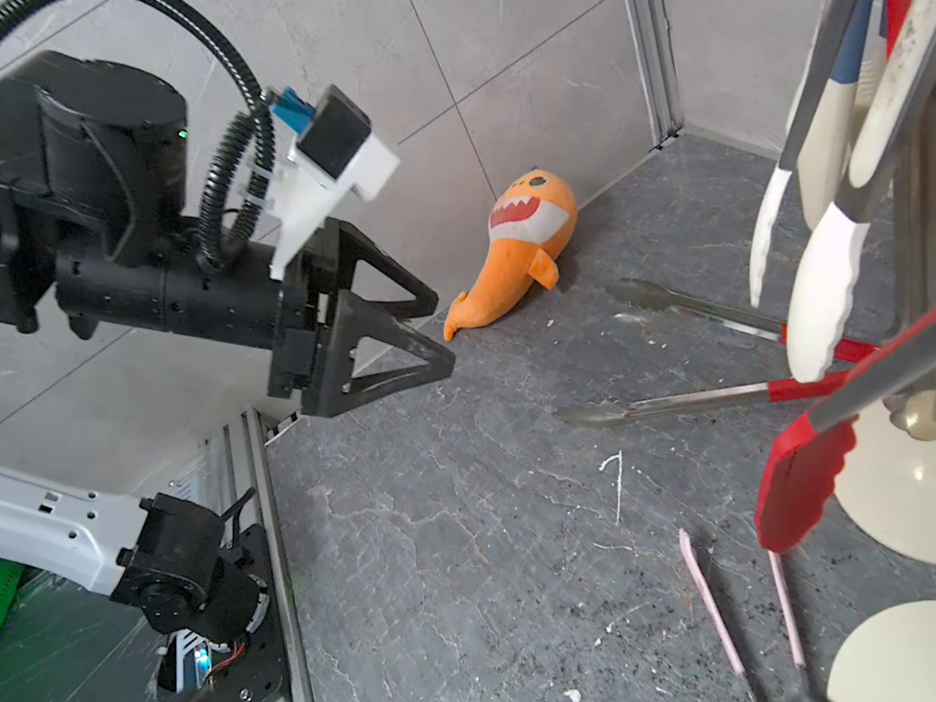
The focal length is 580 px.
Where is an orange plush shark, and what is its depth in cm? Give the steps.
Location: (534, 215)
Edge pixels: (488, 252), (557, 282)
Span in the image = sqrt((557 - 488)**2 + (282 - 252)**2) = 75 px
Physical span ~ 8.8 cm
Depth = focal length * physical span / span in the image = 580 * 8.8 / 75 = 68.1 cm
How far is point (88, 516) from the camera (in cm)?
46.1
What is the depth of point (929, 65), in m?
0.177
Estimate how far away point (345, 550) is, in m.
0.580
